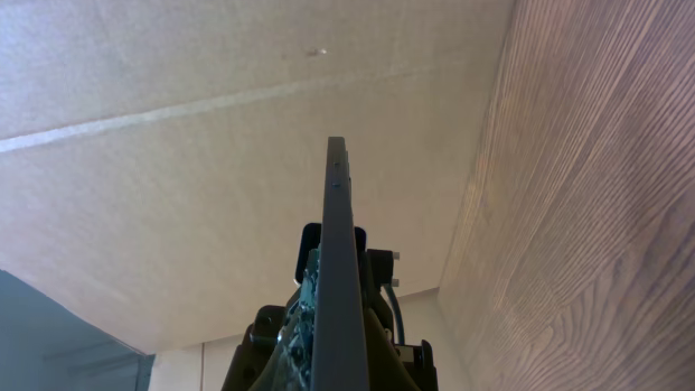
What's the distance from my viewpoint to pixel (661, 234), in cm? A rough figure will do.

roughly 30 cm

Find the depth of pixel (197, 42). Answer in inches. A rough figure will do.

roughly 14 in

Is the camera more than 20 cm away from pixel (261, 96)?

yes

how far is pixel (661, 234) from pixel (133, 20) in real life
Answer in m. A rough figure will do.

roughly 0.51 m

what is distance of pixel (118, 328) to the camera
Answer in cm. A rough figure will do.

roughly 80 cm

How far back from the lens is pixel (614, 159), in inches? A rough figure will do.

roughly 13 in

